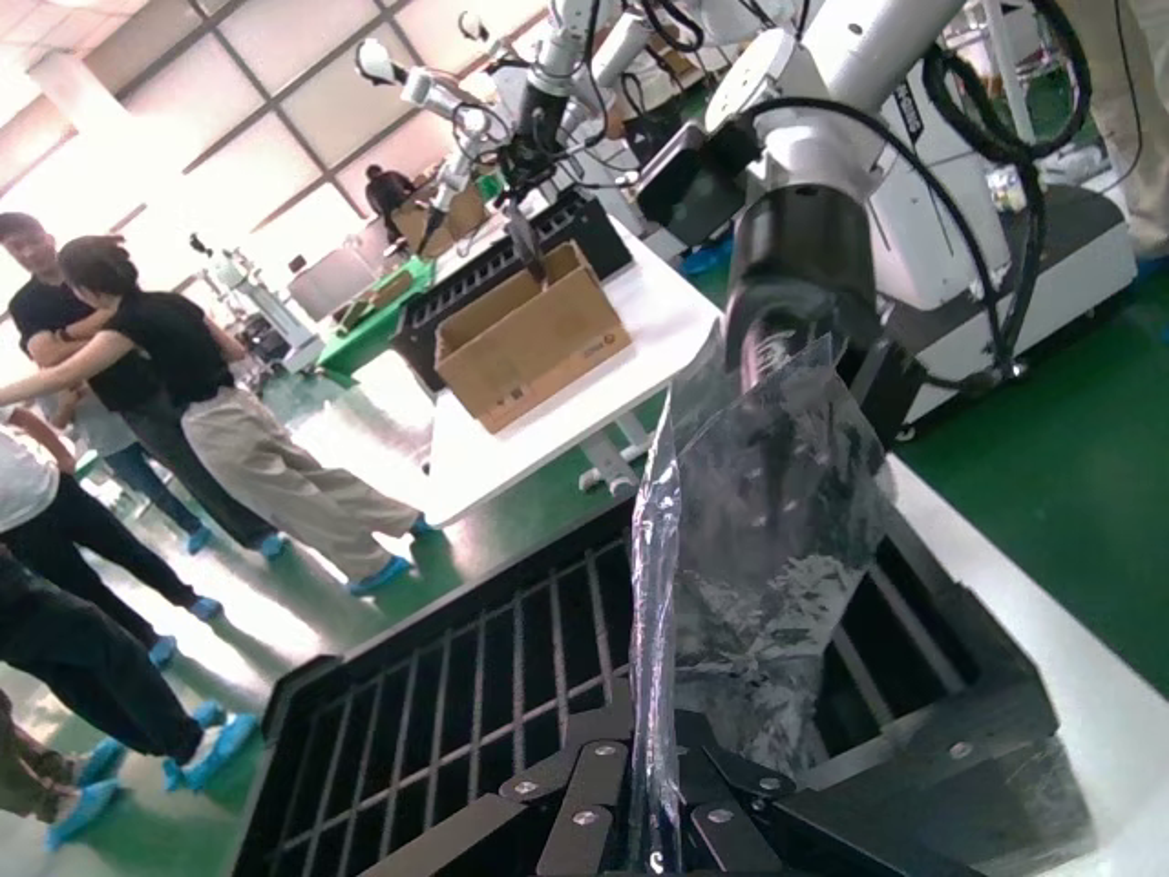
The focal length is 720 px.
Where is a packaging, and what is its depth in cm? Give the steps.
Position in the image: (521, 342)
Edge pixels: (451, 389), (602, 290)
Size in the image = √((602 − 451)² + (389 − 290)²) = 181 px
Physical size ≈ 30.8 cm
Depth = focal length × physical size / size in the image = 720 × 30.8 / 181 = 122.5 cm
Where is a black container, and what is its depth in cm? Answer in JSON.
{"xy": [578, 218], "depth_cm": 155.6}
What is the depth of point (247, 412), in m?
2.518
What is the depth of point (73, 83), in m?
5.967
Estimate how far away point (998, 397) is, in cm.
166.0
